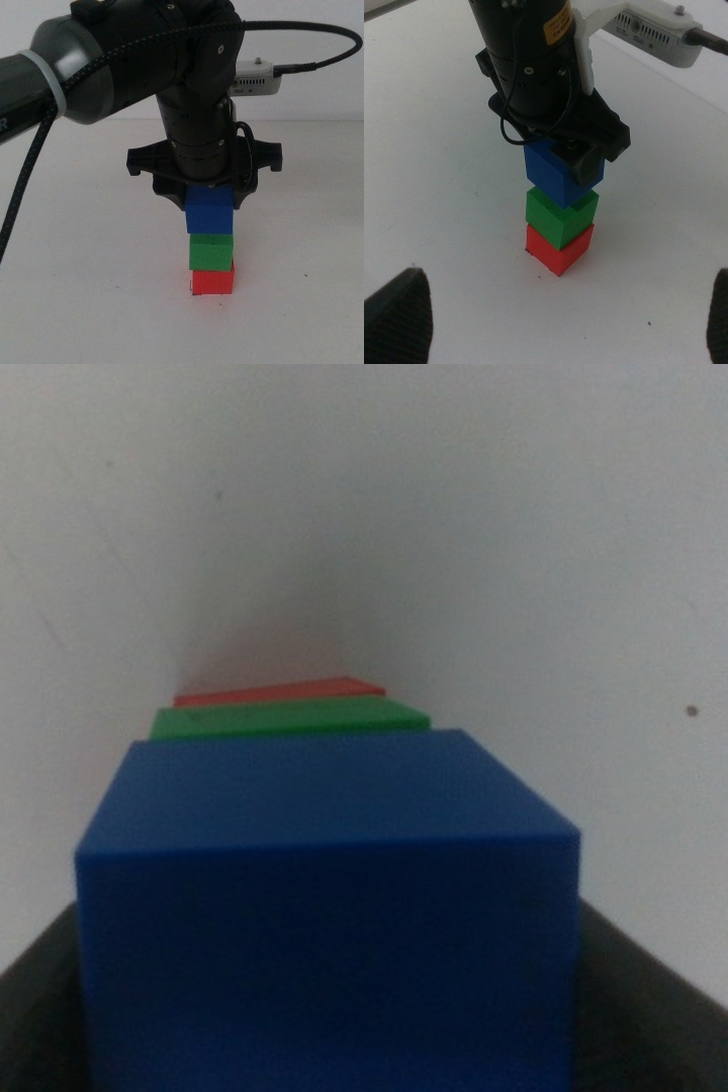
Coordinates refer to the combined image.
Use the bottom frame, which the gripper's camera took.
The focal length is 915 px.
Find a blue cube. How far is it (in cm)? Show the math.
Position in the image: (328, 893)
Endpoints: (80, 910), (577, 910)
Apparent size = 577 - 80 = 497 px
Real size: about 5.5 cm
Depth = focal length * real size / apparent size = 915 * 5.5 / 497 = 10.1 cm
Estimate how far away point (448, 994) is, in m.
0.10
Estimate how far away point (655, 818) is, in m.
0.27
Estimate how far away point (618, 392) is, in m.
0.26
